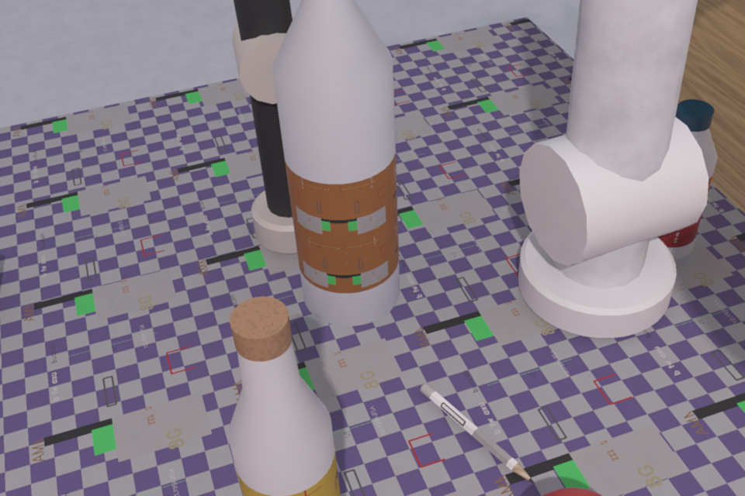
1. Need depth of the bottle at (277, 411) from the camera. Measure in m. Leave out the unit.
0.46
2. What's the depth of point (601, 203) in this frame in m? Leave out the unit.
0.64
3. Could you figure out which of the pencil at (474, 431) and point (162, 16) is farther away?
point (162, 16)
